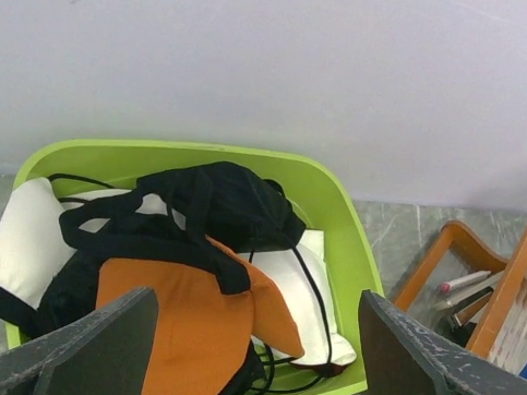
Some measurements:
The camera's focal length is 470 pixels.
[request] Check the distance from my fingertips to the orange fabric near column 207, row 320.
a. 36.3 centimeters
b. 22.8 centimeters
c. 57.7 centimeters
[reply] b
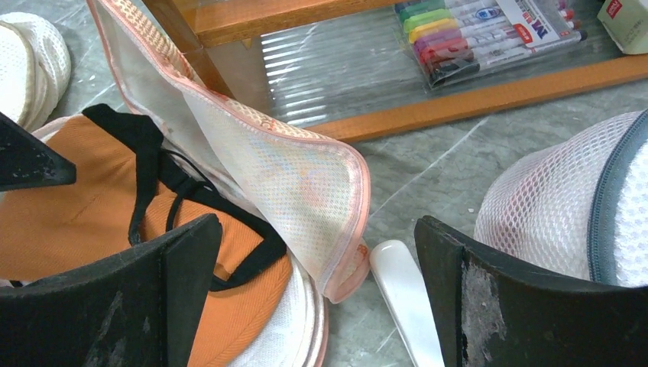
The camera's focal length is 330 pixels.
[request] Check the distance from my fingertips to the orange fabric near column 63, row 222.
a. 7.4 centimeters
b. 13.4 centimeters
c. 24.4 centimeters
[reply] c
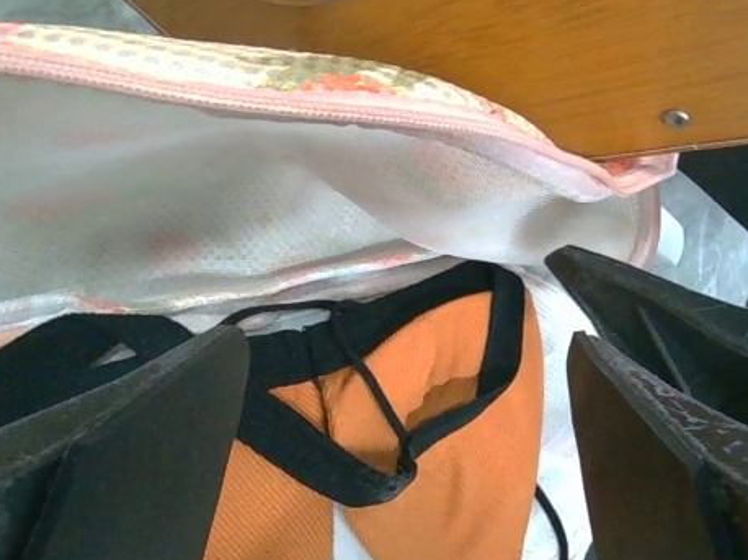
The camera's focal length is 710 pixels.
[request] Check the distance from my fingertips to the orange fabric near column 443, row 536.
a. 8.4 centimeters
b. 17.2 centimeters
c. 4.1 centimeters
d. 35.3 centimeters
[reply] b
